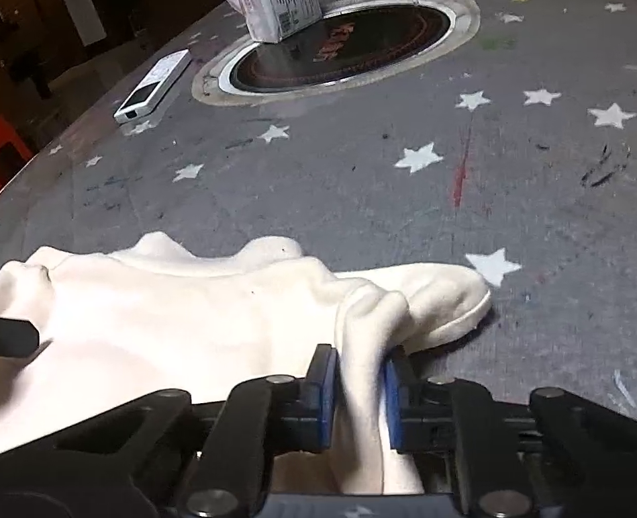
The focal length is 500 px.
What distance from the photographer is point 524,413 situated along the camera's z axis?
85mm

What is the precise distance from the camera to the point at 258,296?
18.6 centimetres

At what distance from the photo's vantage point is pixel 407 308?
14.9 cm

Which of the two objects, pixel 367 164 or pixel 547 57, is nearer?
pixel 367 164

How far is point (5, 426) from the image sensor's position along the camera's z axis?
17.4 centimetres

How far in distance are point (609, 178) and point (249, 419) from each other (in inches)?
8.74

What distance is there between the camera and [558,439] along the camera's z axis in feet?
0.224

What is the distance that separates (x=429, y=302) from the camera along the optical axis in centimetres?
15.9

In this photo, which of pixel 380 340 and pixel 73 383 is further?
pixel 73 383

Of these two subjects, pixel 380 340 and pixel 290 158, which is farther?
pixel 290 158

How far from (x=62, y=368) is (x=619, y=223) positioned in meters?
0.256

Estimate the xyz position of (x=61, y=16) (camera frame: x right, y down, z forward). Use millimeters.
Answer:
(-2566, -2310, 3988)

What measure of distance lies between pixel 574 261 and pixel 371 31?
0.389m

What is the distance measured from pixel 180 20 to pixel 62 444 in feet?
13.869

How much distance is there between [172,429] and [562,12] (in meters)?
0.494

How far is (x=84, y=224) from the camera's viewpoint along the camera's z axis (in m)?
0.347

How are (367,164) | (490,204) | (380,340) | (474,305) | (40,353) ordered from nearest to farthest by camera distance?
(380,340)
(474,305)
(40,353)
(490,204)
(367,164)

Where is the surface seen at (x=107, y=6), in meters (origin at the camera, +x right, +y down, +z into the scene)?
(-2.013, -2.308, 3.924)

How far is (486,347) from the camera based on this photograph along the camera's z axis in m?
0.175

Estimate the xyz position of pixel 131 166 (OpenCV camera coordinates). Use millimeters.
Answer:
(-158, -76, 395)

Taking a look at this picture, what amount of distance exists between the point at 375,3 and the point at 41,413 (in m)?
0.580

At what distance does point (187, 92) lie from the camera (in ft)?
1.632

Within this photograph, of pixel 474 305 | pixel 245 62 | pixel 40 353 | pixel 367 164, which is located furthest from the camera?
pixel 245 62
